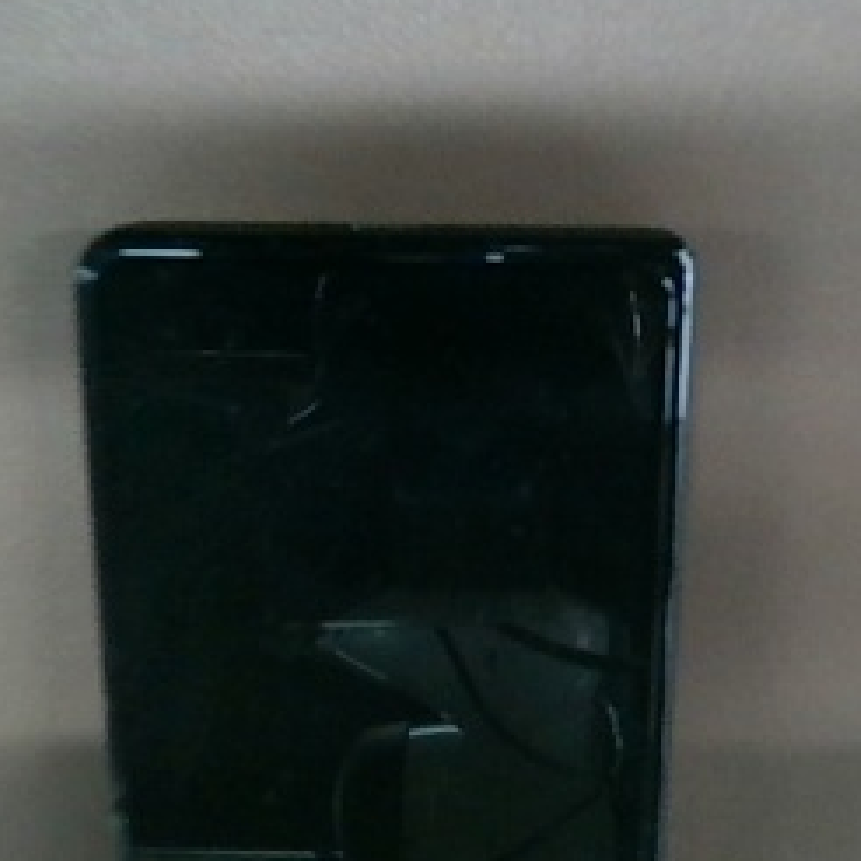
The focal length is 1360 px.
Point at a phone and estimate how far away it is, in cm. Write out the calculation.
Pixel: (386, 446)
Edges: (110, 747), (663, 747)
Span in the image = 663 - 110 = 553 px
Physical span: about 6.2 cm
Depth = focal length * physical span / span in the image = 1360 * 6.2 / 553 = 15.2 cm
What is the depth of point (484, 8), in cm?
15.6
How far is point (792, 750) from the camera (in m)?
0.185
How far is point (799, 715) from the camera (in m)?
0.183
